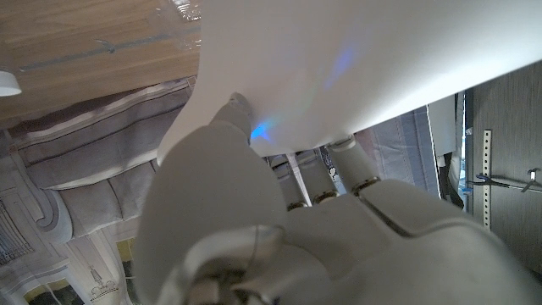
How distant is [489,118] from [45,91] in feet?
7.505

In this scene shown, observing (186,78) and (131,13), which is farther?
(186,78)

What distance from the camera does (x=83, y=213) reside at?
67.1cm

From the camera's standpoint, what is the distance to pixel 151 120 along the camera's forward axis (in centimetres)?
62.1

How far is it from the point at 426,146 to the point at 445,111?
3.963ft

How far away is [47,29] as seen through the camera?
0.259 m

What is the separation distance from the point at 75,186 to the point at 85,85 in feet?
1.262

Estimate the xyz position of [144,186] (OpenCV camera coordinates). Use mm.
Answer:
(-419, 89, 639)

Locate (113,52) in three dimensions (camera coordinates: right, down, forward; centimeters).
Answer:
(-29.2, -18.4, 35.5)

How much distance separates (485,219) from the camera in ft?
4.873

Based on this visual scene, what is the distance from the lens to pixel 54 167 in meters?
0.626

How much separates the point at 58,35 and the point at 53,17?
45 millimetres

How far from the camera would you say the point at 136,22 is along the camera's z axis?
0.958 feet

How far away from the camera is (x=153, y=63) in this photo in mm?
447

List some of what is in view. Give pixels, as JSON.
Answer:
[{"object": "paper", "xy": [364, 58]}]

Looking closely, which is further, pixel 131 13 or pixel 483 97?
pixel 483 97

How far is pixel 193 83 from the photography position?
0.622 meters

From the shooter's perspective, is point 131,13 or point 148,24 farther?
point 148,24
